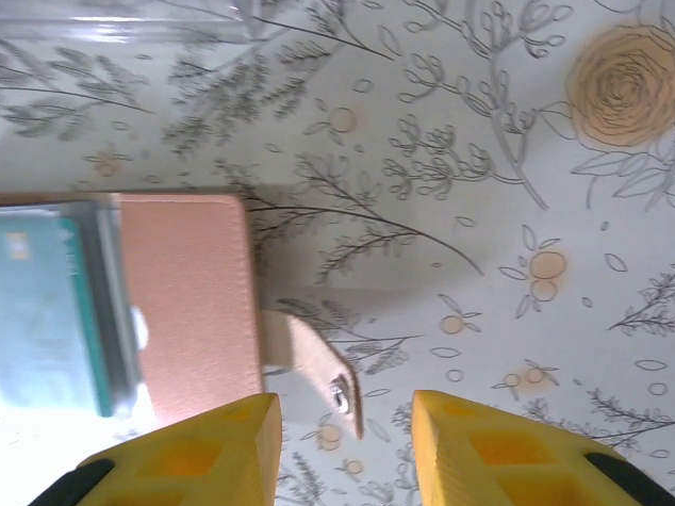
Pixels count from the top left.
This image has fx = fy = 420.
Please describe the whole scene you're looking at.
I'm looking down at a pale surface printed with grey branches, leaves and orange flowers and fruit. An open pinkish-brown holder with a teal card and a snap strap lies on the left, and part of a clear plastic object is at the top left. My two yellow gripper fingers show at the bottom, and the lower left corner is washed out by bright light.

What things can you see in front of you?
I can see a pinkish-brown card holder or wallet with cards in it, part of a clear plastic object, a floral-patterned surface and my yellow gripper fingers.

Based on this photo, what's the distance between the point at x=289, y=466 and the point at x=453, y=201? (in cm)
14.0 cm

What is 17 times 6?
It's 102.

the point at x=289, y=466 vs the point at x=130, y=213, which is further away
the point at x=289, y=466

What's the distance to the strap located at x=318, y=365 from the camera position? (in cm)
16.0 cm

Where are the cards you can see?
The cards are in the open pinkish-brown holder on the left.

Find the distance between the strap located at x=318, y=365 and the point at x=130, y=213. (in cm)
9.0 cm

